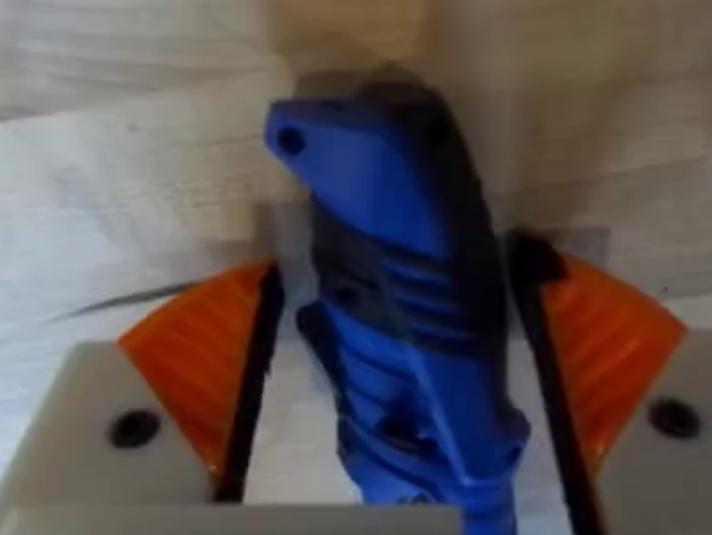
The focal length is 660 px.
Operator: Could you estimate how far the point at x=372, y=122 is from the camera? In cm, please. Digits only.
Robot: 17.7
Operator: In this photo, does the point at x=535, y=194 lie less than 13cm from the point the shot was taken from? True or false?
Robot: False.
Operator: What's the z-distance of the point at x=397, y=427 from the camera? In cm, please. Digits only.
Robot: 20.0
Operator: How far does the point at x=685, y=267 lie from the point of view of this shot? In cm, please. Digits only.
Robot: 20.9
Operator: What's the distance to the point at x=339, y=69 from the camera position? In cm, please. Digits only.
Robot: 18.5
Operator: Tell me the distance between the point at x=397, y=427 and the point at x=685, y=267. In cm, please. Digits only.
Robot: 10.6
